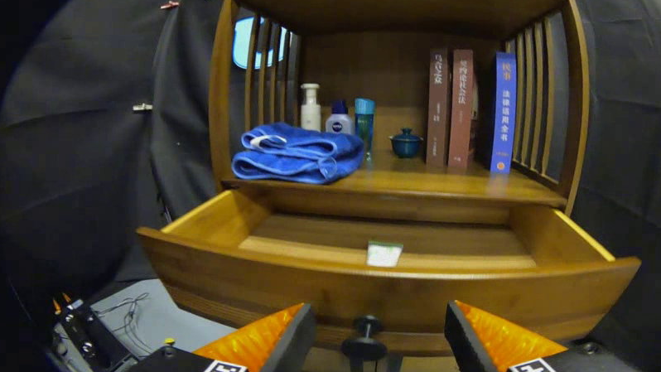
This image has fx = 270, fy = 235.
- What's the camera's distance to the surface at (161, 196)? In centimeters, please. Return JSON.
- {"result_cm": 123.9}
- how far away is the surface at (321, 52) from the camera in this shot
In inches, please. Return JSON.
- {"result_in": 25.9}
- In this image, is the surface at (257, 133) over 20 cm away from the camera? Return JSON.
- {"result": true}
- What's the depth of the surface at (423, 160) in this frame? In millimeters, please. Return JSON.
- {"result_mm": 551}
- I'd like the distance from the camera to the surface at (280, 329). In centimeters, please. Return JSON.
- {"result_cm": 11.0}
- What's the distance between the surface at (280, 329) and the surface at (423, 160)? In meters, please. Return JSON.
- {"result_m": 0.514}
